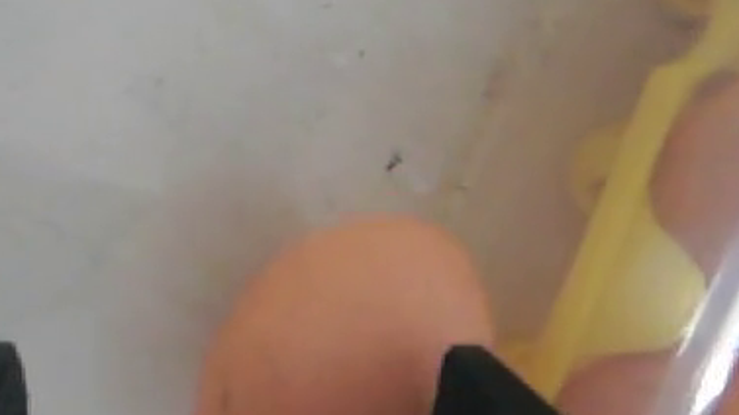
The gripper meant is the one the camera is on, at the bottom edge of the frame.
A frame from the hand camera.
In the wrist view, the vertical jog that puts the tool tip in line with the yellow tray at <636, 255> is 0.4 centimeters up.
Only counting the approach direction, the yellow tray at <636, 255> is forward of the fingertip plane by 3.6 centimeters.
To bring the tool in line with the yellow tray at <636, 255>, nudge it right.
